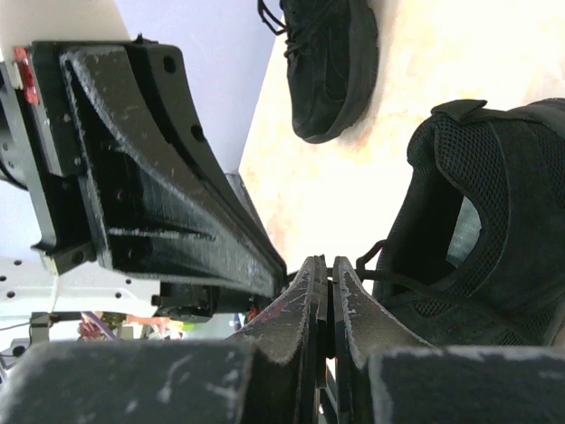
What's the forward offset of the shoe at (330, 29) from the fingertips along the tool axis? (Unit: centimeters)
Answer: About 29.6 centimeters, forward only.
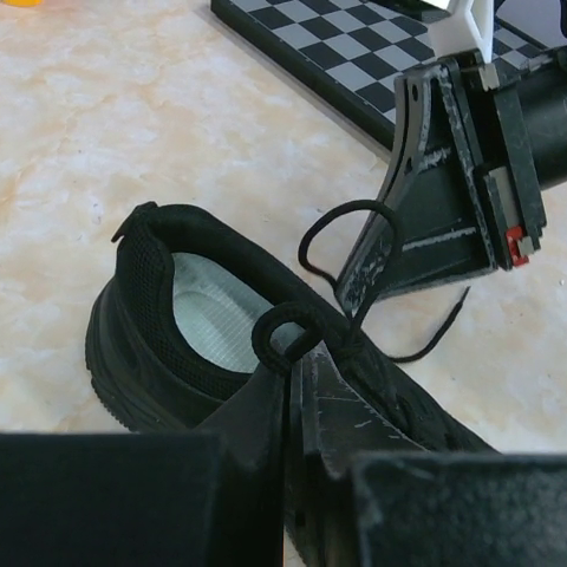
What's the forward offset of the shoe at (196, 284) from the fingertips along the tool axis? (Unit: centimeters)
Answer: About 6.4 centimeters, forward only.
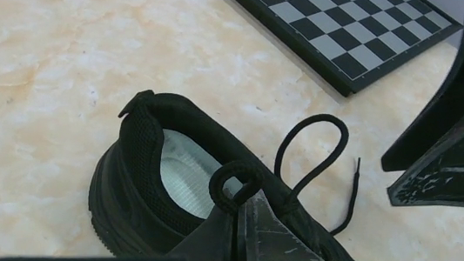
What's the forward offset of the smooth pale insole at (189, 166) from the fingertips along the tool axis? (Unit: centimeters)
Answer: About 5.7 centimeters, forward only.
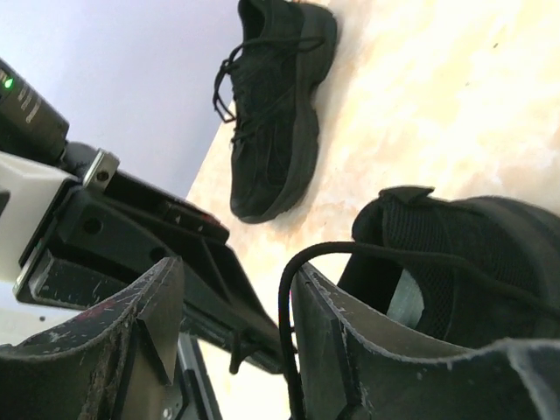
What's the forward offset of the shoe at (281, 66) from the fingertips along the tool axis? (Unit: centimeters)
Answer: About 30.9 centimeters, forward only.
